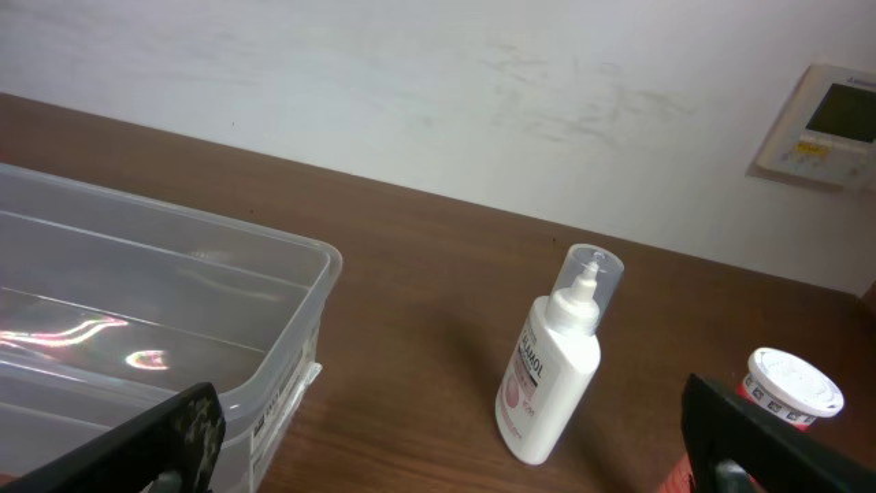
Query: Please provide the camera-relative position of the bottle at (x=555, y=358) as an (x, y, z) triple in millimeters, using the convention x right, y down, z forward.
Result: [66, 62, 242]
